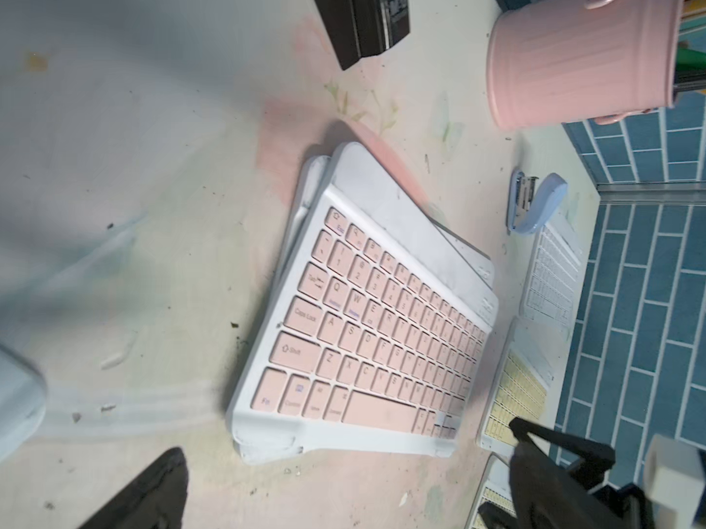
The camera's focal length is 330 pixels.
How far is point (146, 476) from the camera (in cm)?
7.9
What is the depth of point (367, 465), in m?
0.237
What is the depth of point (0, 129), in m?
0.092
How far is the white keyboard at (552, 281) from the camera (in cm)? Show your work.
Real span ≈ 14.2 cm
Opposite edges: (544, 322), (566, 223)
Apparent span = √((566 − 544)² + (322 − 223)²) = 101 px
Depth = focal length × real span / apparent span = 330 × 14.2 / 101 = 46.4 cm
